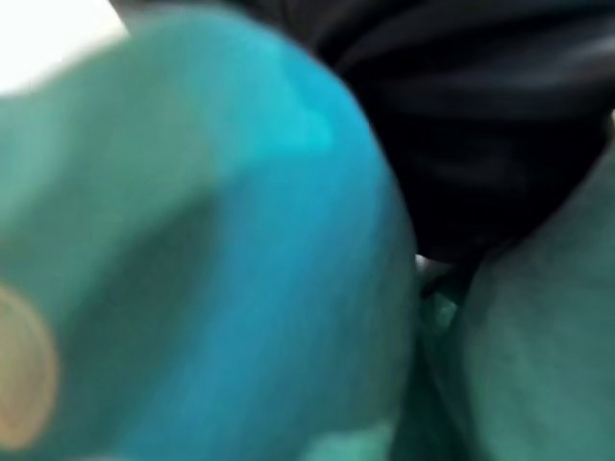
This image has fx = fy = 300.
please estimate depth for the point at 223,394
Tell me briefly.

The depth of the point at 223,394 is 6 centimetres.

Judging from the image, how far is the point at 363,25 from the point at 245,316? Tell me briefly.

The point at 245,316 lies at a distance from the point at 363,25 of about 6 centimetres.

How far into the scene is the point at 243,33, counting from the camera? Tell me briefly.

The point at 243,33 is at a depth of 6 centimetres.

Let me know the depth of the point at 255,348. Tell me briefly.

From the lens, the point at 255,348 is about 6 centimetres away.

